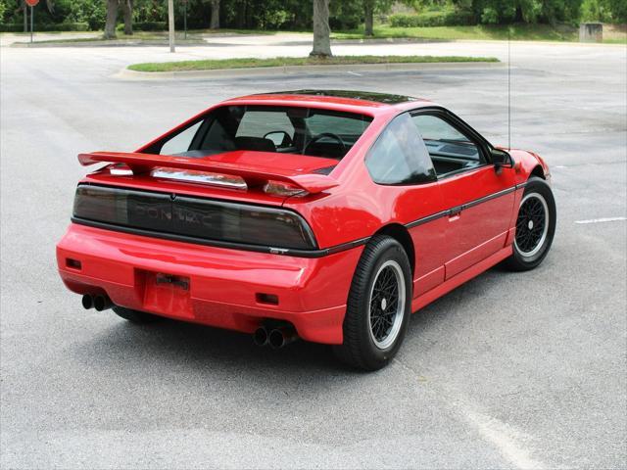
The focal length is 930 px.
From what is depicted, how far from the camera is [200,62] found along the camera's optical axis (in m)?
28.5

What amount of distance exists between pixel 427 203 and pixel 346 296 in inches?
41.0

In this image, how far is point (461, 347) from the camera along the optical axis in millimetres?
5535

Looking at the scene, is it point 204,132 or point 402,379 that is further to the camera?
point 204,132

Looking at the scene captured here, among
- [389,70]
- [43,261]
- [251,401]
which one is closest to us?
[251,401]

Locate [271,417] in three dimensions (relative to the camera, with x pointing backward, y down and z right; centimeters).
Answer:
(-447, 88, -20)

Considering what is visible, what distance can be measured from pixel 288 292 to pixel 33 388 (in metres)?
1.46

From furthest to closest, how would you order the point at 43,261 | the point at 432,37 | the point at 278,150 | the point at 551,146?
the point at 432,37
the point at 551,146
the point at 43,261
the point at 278,150

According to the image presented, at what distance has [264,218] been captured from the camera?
4605mm

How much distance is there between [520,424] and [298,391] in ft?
3.73

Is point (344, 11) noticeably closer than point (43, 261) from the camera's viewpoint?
No

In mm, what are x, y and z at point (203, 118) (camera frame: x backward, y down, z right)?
(-6086, -757, -718)

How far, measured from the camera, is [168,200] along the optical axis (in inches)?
190

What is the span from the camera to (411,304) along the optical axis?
5406 millimetres

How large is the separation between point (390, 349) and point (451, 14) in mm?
71580

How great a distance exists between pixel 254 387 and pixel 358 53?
3497 cm

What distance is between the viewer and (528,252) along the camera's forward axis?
23.9 feet

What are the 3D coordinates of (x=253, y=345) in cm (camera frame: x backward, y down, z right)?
(-549, 65, -35)

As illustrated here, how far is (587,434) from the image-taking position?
4.34 m

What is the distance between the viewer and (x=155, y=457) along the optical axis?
4.02 meters

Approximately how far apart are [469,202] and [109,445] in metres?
2.93

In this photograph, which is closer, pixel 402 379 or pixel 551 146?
pixel 402 379

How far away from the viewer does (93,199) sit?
5.14m
